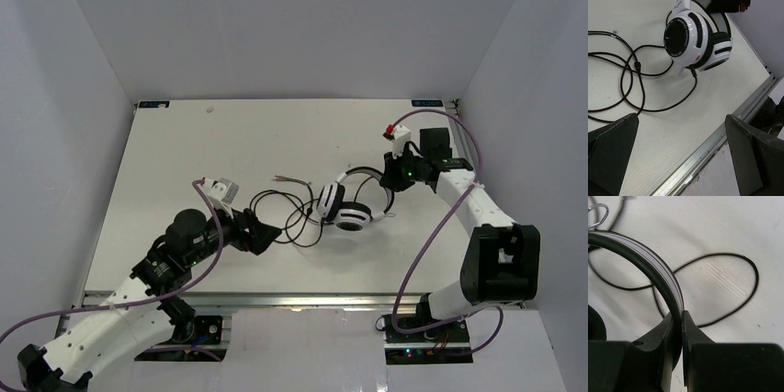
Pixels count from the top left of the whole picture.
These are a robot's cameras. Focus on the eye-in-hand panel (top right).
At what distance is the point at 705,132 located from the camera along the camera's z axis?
0.403 meters

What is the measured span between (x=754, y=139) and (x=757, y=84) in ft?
1.828

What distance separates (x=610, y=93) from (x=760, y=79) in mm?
526

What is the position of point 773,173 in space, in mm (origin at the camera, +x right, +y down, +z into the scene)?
(37, 31, 66)

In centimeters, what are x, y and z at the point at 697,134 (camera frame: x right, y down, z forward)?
(2.7, 8.8, 38.9)

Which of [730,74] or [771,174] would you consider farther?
[730,74]

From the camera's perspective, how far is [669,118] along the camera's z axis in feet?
1.207

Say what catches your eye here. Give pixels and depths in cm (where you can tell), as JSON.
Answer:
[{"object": "cable", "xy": [637, 66]}, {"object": "cups", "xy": [696, 36], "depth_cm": 25.9}]

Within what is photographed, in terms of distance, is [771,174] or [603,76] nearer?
[771,174]

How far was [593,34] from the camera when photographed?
351 mm

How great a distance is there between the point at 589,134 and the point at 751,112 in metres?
0.500

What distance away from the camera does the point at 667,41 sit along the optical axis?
29.1 centimetres

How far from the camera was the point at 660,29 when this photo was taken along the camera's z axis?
0.451 meters

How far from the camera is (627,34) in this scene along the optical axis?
1.288 ft

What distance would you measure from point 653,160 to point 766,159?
28.3 centimetres

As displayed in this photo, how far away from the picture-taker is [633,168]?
0.295m

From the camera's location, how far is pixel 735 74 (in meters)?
0.544

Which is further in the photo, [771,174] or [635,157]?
[635,157]
